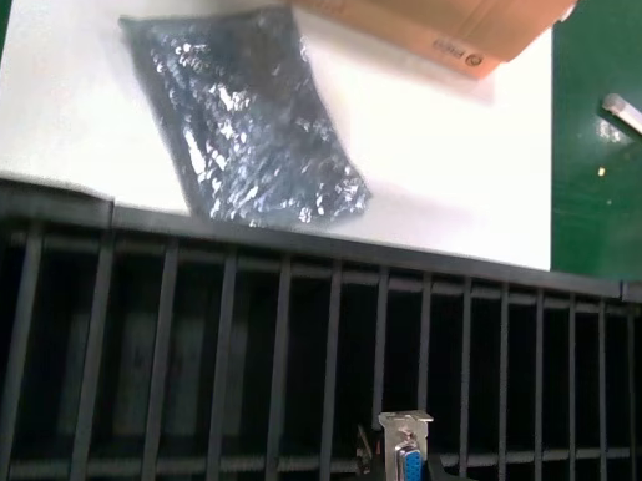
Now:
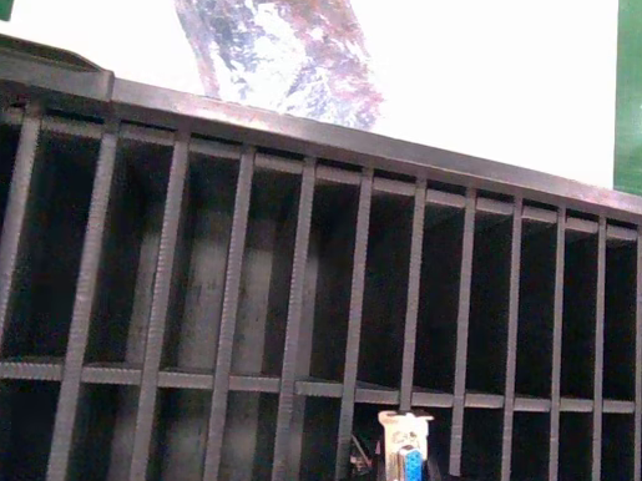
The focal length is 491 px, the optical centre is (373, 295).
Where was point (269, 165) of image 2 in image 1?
[250, 266]
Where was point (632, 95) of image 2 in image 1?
[569, 124]
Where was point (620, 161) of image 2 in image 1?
[559, 187]
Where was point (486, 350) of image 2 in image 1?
[443, 412]
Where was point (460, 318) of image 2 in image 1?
[420, 390]
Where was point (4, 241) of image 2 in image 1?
[12, 354]
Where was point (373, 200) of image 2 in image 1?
[342, 290]
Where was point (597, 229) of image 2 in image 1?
[536, 302]
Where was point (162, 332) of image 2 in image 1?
[159, 423]
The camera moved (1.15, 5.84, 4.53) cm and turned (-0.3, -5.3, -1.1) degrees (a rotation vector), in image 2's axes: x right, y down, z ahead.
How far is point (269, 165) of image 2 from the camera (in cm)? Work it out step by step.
Same point in image 1: (250, 266)
Lens distortion: small
Without the rotation = (250, 266) rotated by (0.3, 5.3, 1.1) degrees = (298, 262)
Shift in y = 262 - 165 = 97 px
Pixels from centre = 262 - 295 = -33 px
Depth = (focal length × move down - pixels from centre × move ahead) / shift = (491 × 5.84 - (-33) × 4.53) / 97 = (2867.44 - (-149.49)) / 97 = 3016.93 / 97 = 31.1 cm
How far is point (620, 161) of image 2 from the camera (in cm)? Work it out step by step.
Same point in image 1: (559, 187)
Lens distortion: small
Without the rotation = (559, 187) rotated by (0.3, 5.3, 1.1) degrees = (615, 184)
Shift in y = 184 - 161 = 23 px
Pixels from centre = 184 - 295 = -111 px
Depth = (focal length × move down - pixels from centre × move ahead) / shift = (491 × 5.84 - (-111) × 4.53) / 23 = (2867.44 - (-502.83)) / 23 = 3370.27 / 23 = 146.5 cm
